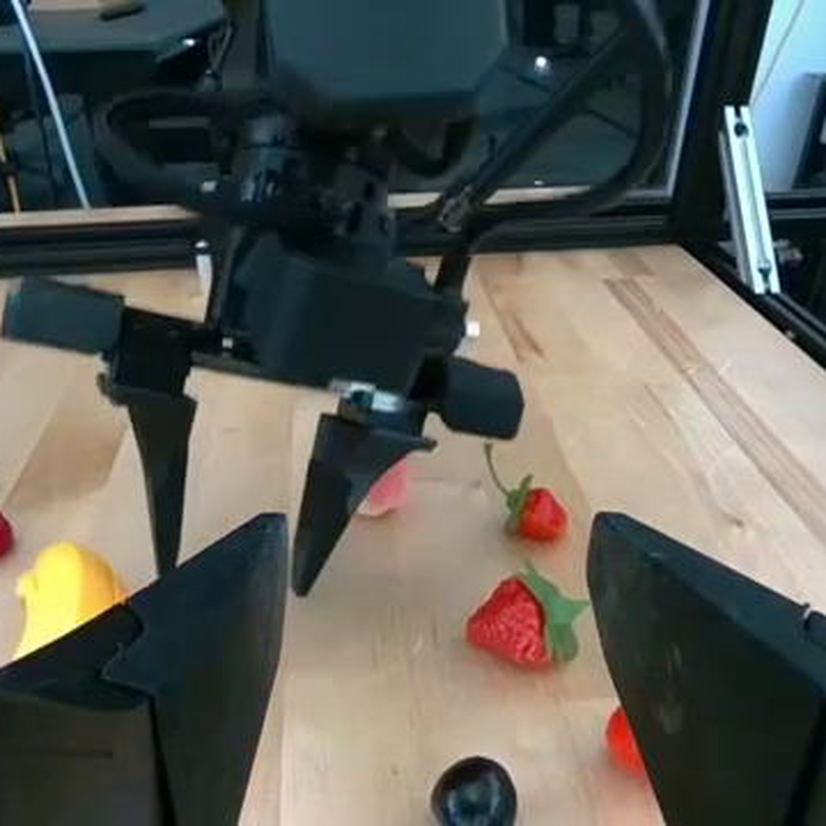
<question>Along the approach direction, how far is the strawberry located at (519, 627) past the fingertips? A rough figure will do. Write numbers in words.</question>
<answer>thirteen centimetres</answer>
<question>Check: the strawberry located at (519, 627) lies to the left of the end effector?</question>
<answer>no</answer>
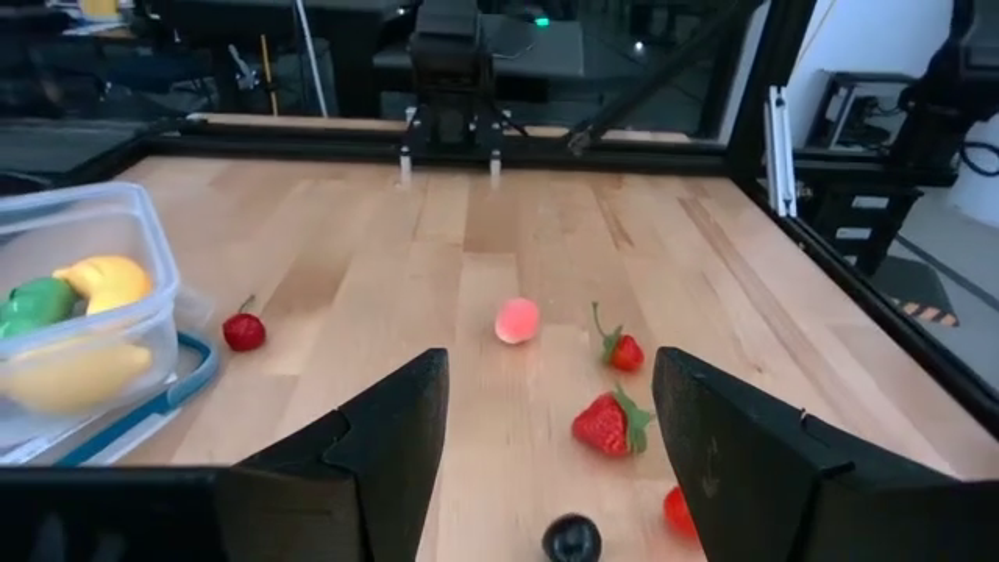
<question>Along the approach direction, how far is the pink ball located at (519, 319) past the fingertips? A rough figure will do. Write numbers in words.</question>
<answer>twenty-two centimetres</answer>
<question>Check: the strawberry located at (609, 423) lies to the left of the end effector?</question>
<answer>no</answer>
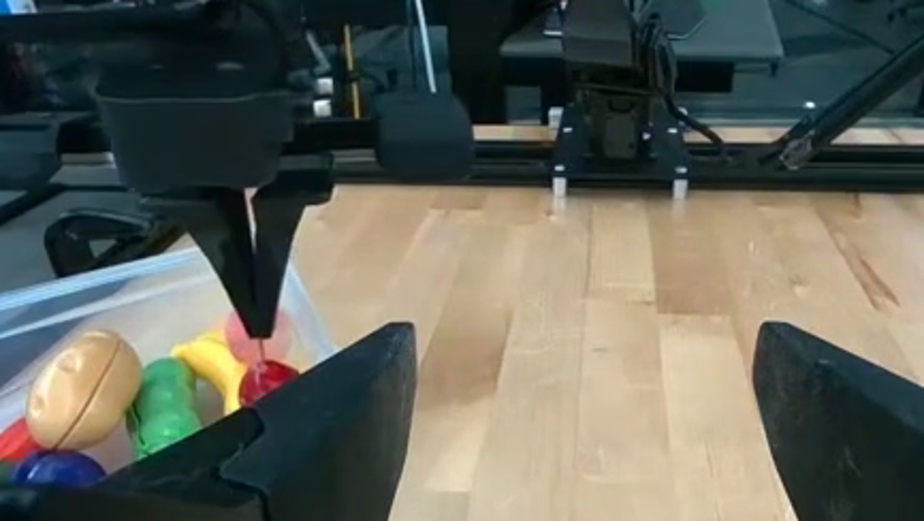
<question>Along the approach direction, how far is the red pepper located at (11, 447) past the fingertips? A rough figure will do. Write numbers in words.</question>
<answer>fifteen centimetres</answer>
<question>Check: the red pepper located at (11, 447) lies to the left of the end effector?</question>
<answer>yes</answer>
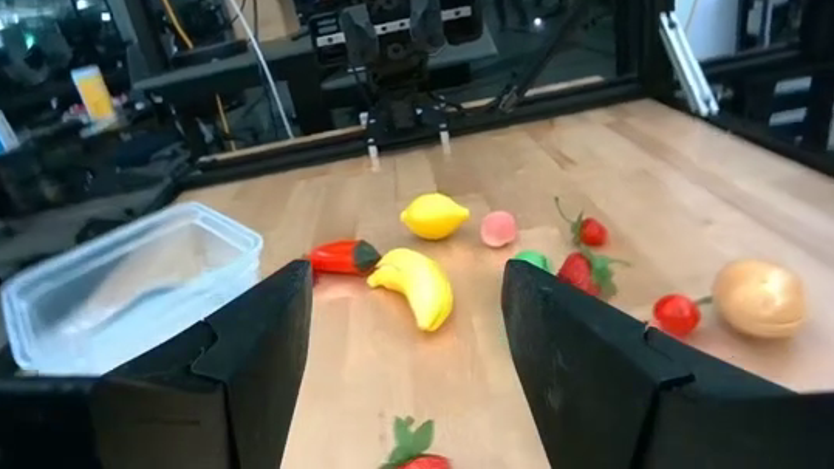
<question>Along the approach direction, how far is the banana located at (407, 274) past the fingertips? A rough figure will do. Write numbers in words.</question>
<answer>twenty-four centimetres</answer>
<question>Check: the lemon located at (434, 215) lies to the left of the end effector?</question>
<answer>no</answer>
